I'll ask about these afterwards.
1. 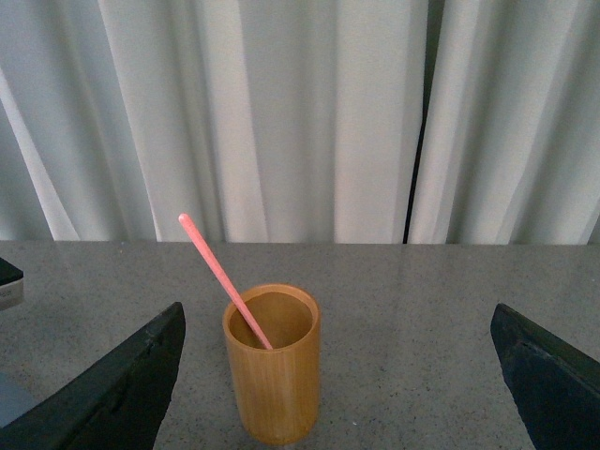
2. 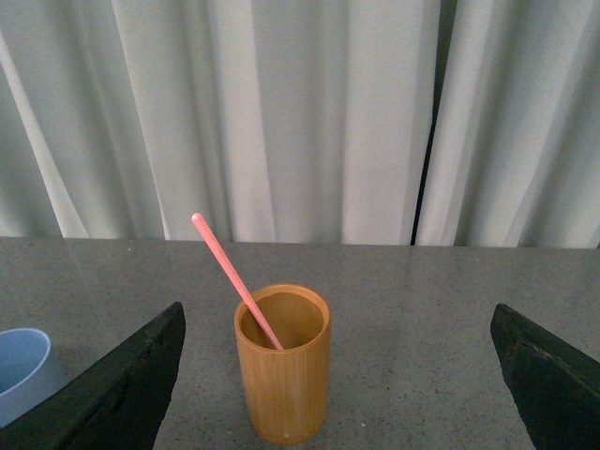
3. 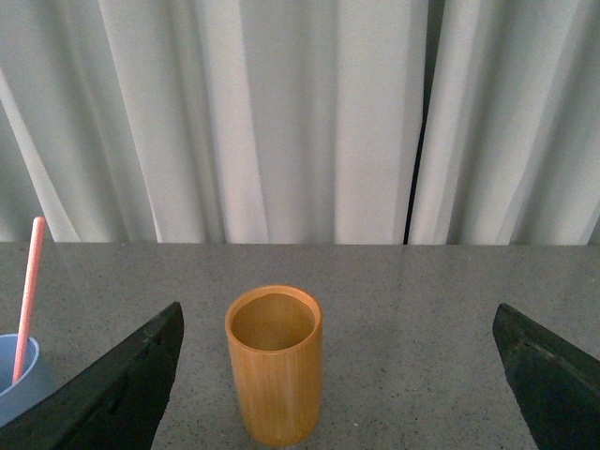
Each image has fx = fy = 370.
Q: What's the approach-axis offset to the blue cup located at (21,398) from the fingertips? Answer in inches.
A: About 4.3 inches.
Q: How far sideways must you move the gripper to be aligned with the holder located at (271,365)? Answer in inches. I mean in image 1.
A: 1.2 inches to the left.
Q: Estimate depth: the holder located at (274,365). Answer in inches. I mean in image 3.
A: About 11.1 inches.
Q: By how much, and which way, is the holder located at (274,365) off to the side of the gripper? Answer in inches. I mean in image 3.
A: 1.1 inches to the left.
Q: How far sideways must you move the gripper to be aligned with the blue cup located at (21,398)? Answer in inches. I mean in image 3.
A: 9.0 inches to the left.
